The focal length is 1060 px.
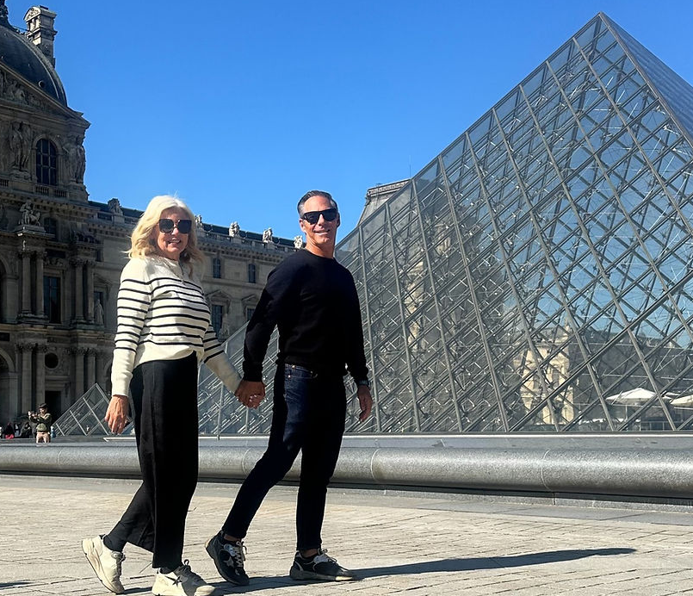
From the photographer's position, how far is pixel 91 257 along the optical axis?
57.9 m

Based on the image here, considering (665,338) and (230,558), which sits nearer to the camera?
(230,558)

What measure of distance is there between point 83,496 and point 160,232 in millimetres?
6808

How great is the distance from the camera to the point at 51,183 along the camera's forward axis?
187 ft

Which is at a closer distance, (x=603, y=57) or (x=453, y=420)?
(x=453, y=420)

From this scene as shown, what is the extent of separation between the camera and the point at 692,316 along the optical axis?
15.3 meters

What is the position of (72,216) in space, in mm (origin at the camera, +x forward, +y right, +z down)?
(57647, -14942, -4440)

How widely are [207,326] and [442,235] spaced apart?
1513 cm

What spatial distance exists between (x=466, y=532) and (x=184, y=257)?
3.01 m

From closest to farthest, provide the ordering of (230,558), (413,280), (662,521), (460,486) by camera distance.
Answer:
(230,558) < (662,521) < (460,486) < (413,280)

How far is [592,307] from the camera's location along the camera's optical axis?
16251 millimetres

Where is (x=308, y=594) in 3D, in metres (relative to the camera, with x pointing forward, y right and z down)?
(4.57, -0.16, 1.27)

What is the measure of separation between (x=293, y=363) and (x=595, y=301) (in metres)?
11.8

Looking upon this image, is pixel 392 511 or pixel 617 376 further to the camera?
pixel 617 376

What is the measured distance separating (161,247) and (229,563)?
1498mm

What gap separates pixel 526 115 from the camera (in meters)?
21.4

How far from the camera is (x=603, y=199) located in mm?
17704

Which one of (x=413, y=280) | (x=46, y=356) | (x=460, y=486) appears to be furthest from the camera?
(x=46, y=356)

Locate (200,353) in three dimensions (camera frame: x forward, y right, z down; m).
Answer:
(4.93, -0.68, 0.26)

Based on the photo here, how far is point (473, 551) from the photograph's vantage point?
237 inches

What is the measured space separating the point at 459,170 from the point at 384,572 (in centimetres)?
1713

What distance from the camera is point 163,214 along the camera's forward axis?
5.00m

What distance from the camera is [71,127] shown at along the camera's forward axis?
58.1 m
